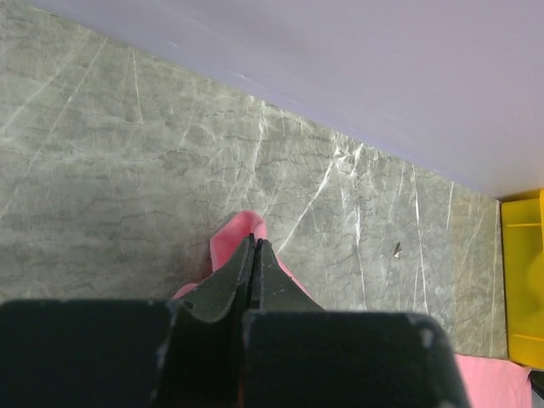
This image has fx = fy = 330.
How far is the point at (x=117, y=174) from where the picture was taken, in m? Number only.
0.160
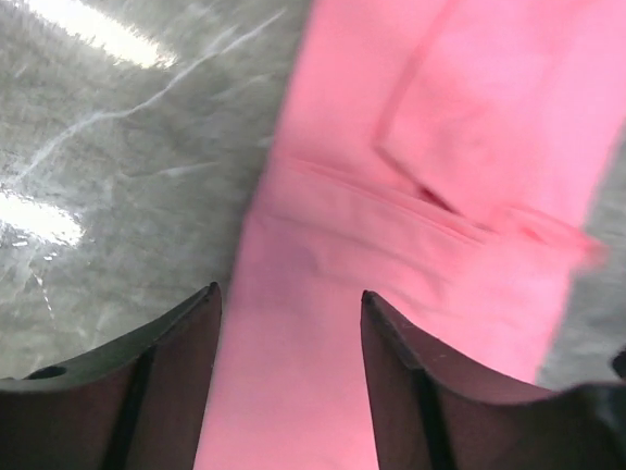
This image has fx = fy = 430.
How far is the point at (x=250, y=307) from where the picture was taken, in m? Number only.
0.222
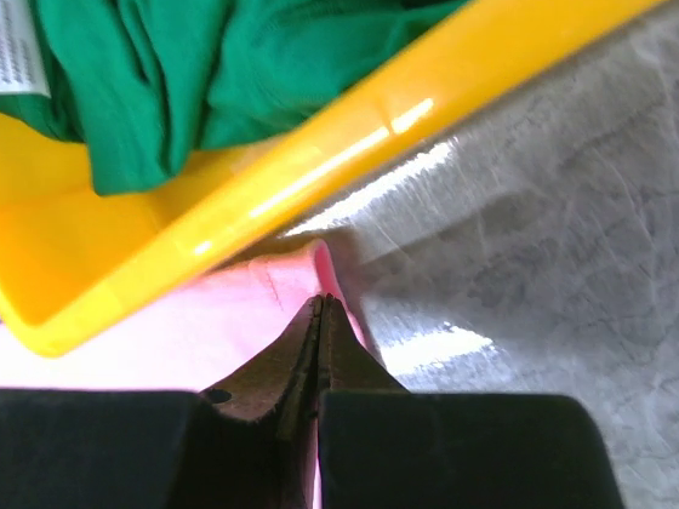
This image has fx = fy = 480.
How far is the point at (x=552, y=178) from where the picture was taken, in m? Number only.
0.120
